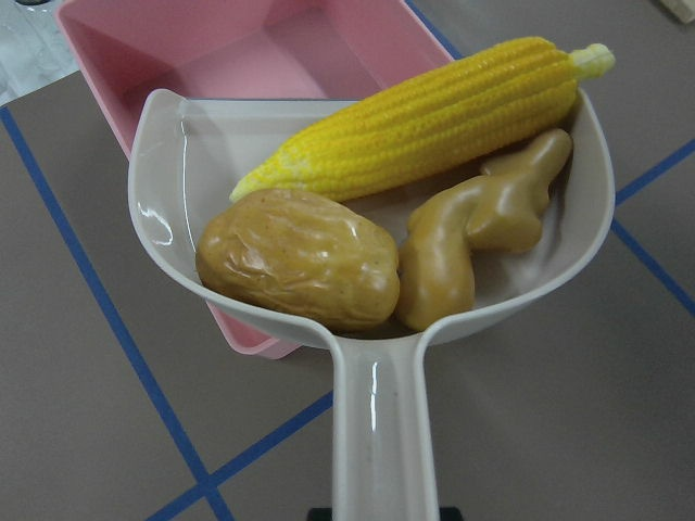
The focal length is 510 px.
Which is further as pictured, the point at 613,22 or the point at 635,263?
the point at 613,22

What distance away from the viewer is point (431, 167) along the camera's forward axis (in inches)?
8.03

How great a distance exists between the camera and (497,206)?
0.609ft

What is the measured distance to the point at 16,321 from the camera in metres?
0.400

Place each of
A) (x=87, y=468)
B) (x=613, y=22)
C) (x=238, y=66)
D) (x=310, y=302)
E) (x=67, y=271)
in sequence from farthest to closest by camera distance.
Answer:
(x=613, y=22), (x=238, y=66), (x=67, y=271), (x=87, y=468), (x=310, y=302)

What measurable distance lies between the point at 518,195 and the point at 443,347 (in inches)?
9.07

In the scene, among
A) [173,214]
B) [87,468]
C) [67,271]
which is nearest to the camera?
[173,214]

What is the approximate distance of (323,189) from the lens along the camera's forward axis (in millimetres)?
195

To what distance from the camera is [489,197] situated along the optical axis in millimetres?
189

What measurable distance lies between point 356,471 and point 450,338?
2.13 inches

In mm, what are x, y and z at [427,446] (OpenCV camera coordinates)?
(21, 48, 131)

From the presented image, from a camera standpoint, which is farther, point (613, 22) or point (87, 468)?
point (613, 22)

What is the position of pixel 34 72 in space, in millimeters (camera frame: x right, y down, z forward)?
(-357, -218, 572)

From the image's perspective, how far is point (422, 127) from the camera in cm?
19.6

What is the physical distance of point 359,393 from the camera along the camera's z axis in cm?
13.8

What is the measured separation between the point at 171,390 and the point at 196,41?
0.313 metres

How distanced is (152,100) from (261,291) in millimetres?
108

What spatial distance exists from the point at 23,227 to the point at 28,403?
5.82 inches

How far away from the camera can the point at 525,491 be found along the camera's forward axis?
36.8 centimetres

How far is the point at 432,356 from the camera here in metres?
0.398

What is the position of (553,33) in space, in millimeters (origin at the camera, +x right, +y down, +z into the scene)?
(207, -232, 507)

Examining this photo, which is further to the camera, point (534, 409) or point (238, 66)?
point (238, 66)

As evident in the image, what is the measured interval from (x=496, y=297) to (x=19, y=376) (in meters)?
0.372
